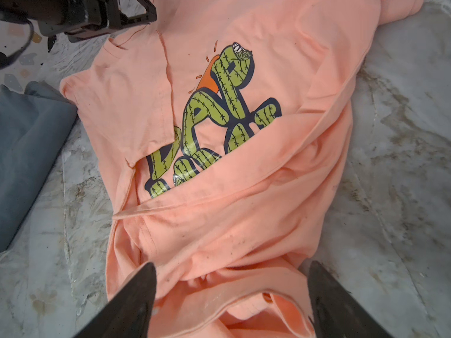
end effector tip to the folded slate-grey t-shirt at x=14, y=167 distance (inches) = 16.6
